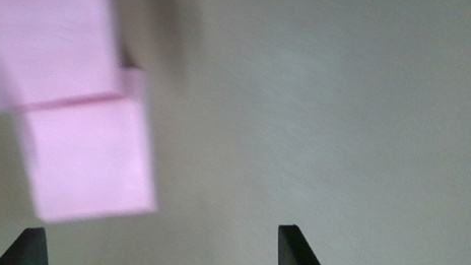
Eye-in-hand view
Where is the pink block at (39, 21) relative to my fingertips, in my own frame? Use mm.
left by 54 millimeters, up by 88 millimeters, forward by 17 millimeters
